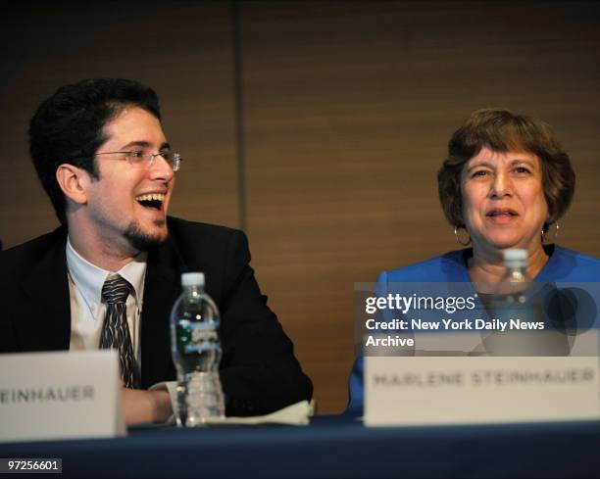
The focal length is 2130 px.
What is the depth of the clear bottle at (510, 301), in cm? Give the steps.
Opposite edges: (509, 248), (508, 356)
Real size ≈ 16.7 cm
Size in the image = sqrt((509 - 508)^2 + (356 - 248)^2) = 108 px
Depth = focal length * real size / size in the image = 2130 * 16.7 / 108 = 329.4 cm
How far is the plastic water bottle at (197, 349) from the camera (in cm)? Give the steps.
Opposite edges: (192, 272), (200, 424)
Real size ≈ 21.3 cm
Size in the image = sqrt((200 - 192)^2 + (424 - 272)^2) = 152 px
Depth = focal length * real size / size in the image = 2130 * 21.3 / 152 = 298.5 cm
